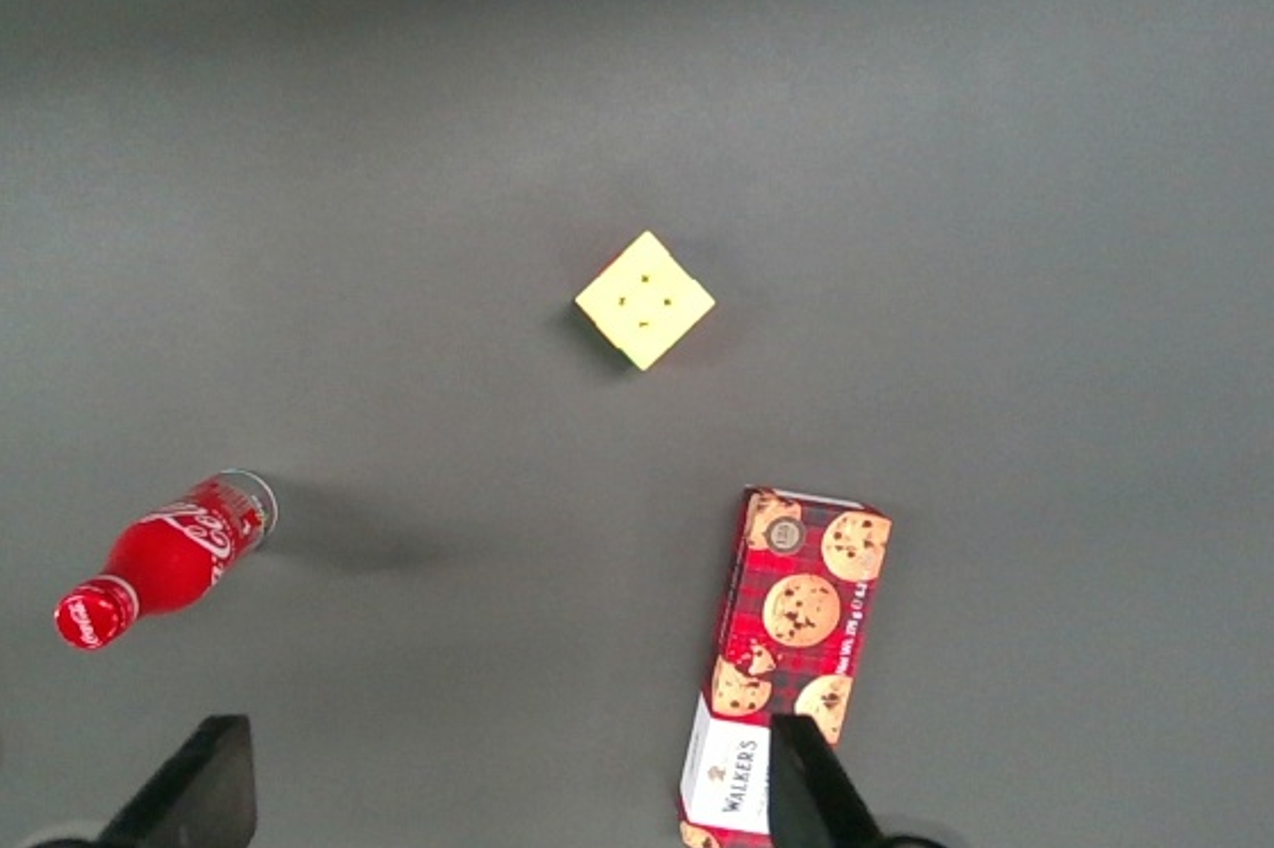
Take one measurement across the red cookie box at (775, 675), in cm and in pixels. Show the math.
True span ≈ 9.0 cm
Edge pixels: (713, 661), (849, 692)
Span in the image = sqrt((849 - 713)^2 + (692 - 661)^2) = 139 px
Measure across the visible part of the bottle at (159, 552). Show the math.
True span ≈ 5.1 cm
Edge pixels: (140, 519), (190, 603)
Span in the image = sqrt((190 - 140)^2 + (603 - 519)^2) = 98 px
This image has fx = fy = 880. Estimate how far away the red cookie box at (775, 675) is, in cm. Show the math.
Depth = focal length * true span / span in the image = 880 * 9.0 / 139 = 57.0 cm
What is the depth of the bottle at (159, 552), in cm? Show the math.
Depth = focal length * true span / span in the image = 880 * 5.1 / 98 = 45.8 cm
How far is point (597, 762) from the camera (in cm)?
60.1
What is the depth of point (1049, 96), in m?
0.538
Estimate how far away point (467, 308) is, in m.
0.548
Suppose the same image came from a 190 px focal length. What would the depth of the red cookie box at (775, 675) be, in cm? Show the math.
Depth = focal length * true span / span in the image = 190 * 9.0 / 139 = 12.3 cm
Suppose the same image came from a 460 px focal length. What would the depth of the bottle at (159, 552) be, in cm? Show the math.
Depth = focal length * true span / span in the image = 460 * 5.1 / 98 = 23.9 cm
